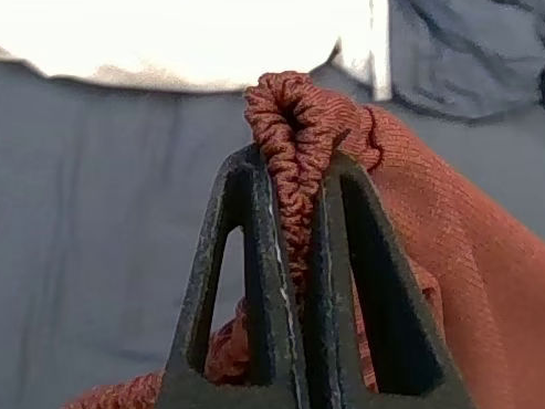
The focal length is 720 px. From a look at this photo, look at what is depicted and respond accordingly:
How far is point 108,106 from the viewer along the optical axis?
591 millimetres

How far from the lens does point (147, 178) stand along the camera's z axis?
570 mm

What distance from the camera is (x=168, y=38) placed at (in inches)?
23.96

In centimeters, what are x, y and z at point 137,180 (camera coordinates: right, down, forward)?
(-10.8, -1.9, 56.5)

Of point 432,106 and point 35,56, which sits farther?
point 432,106

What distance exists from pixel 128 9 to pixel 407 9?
29.1 cm

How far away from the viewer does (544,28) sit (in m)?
0.768

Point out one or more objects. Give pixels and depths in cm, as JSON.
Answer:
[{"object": "gathered elastic waistband", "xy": [302, 114], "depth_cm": 15.7}]

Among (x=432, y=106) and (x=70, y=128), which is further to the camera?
(x=432, y=106)

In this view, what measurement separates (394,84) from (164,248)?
0.312 meters

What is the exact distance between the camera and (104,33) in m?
0.588

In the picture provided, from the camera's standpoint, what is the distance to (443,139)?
2.416ft

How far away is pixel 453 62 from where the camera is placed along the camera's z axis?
29.35 inches

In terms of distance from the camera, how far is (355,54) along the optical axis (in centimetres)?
71.3

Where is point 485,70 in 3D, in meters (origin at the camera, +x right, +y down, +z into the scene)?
(0.219, -0.140, 0.759)

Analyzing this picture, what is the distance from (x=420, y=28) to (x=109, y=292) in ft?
1.391

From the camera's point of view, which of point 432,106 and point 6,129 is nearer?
point 6,129
